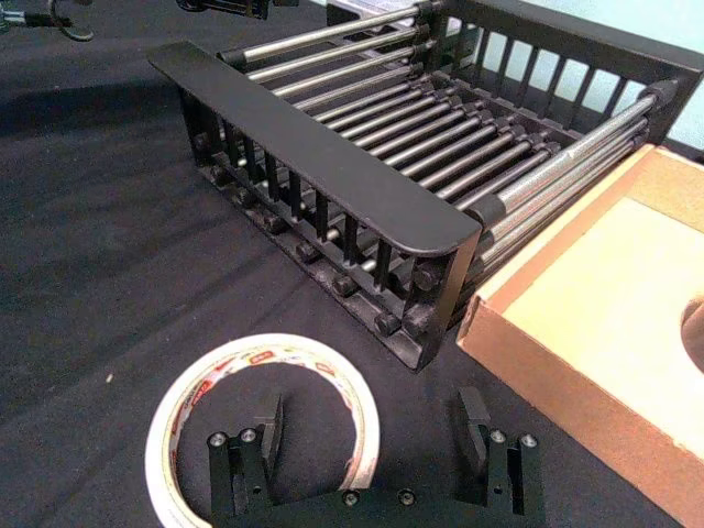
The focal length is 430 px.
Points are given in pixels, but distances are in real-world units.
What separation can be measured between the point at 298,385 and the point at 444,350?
0.074 m

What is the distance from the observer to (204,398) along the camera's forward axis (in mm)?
194

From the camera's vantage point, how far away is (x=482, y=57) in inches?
14.29

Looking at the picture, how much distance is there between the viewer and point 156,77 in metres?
0.423

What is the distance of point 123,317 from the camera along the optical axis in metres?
0.222

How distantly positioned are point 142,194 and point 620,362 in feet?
1.000

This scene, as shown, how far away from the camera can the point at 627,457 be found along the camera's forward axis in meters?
0.169

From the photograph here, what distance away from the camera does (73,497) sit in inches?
6.41

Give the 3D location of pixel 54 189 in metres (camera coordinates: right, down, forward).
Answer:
(-0.205, -0.055, 0.293)

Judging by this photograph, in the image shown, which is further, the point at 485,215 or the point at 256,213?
the point at 256,213

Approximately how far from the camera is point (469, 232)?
0.475 feet

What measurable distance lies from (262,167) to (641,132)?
0.822 ft

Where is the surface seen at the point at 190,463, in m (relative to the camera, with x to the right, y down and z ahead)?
(-0.067, 0.078, 0.175)

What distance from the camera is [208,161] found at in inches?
12.25

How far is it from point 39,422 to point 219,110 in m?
0.157

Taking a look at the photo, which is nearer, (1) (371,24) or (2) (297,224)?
(2) (297,224)

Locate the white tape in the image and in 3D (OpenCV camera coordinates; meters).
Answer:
(327, 366), at (-0.013, 0.044, 0.199)

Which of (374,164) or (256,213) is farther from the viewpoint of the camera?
(256,213)
